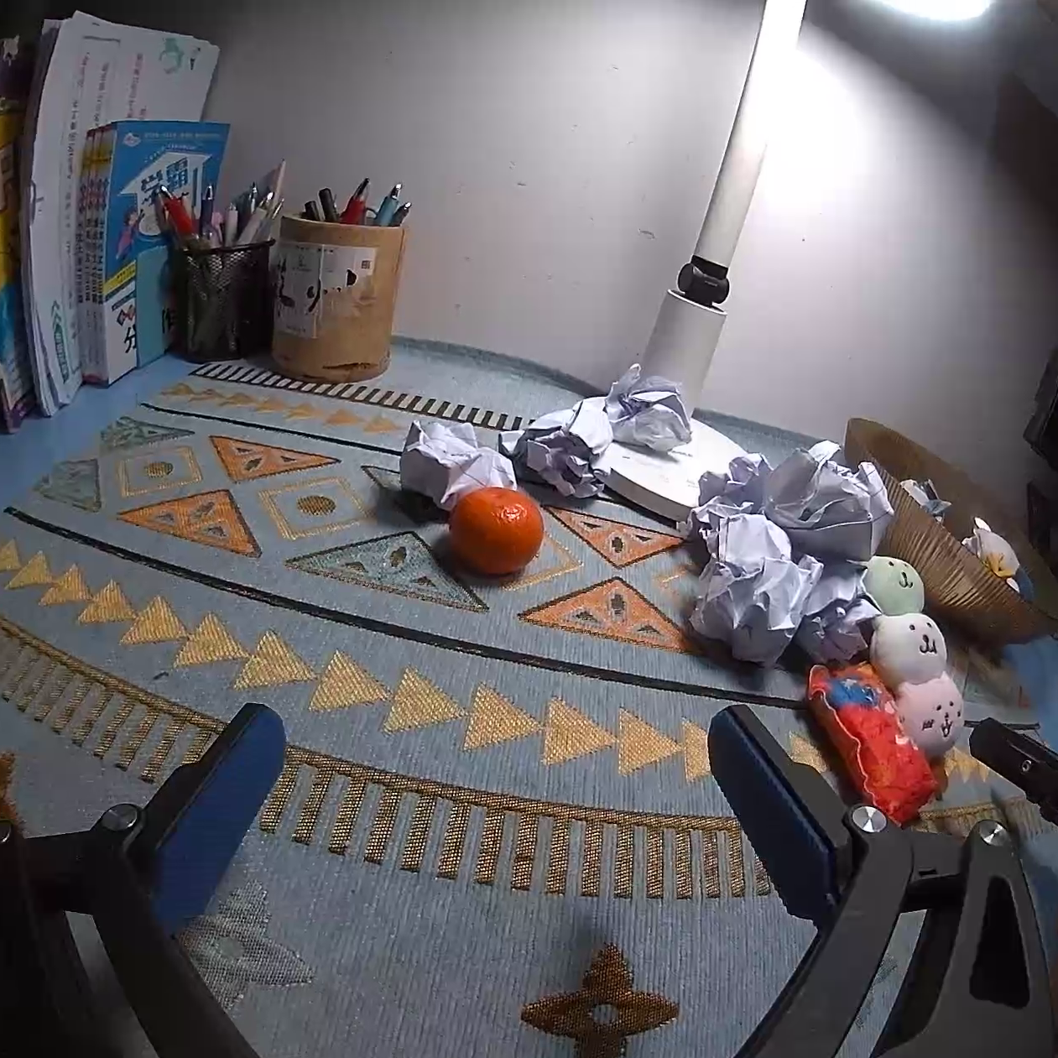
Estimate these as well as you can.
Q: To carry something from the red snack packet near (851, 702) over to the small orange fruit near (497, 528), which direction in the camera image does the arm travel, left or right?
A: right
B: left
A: B
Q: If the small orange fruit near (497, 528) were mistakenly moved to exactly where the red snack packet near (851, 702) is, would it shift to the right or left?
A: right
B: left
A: A
